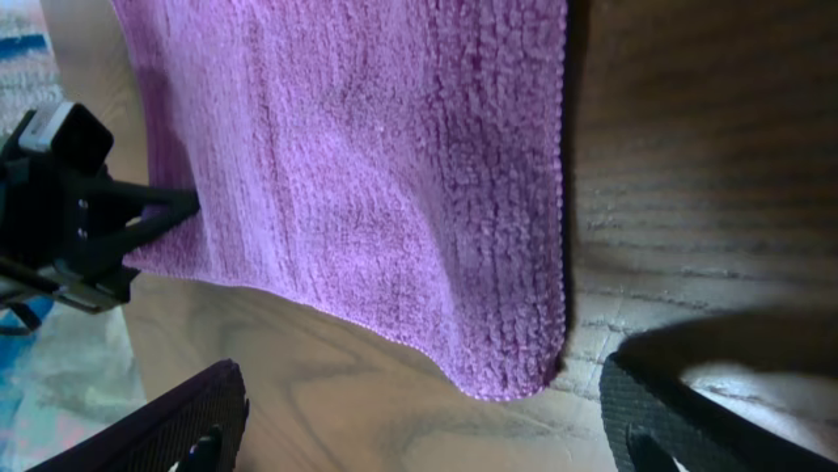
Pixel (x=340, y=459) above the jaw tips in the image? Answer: No.
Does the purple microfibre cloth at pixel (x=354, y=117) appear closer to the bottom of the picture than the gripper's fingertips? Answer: No.
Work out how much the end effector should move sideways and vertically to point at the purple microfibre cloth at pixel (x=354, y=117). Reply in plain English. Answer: Before approaching the purple microfibre cloth, the arm must first move 1.9 centimetres to the left and 4.9 centimetres up.
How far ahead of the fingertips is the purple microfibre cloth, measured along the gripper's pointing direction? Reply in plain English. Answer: The forward offset of the purple microfibre cloth from the gripper's fingertips along the tool axis is 6.4 centimetres.
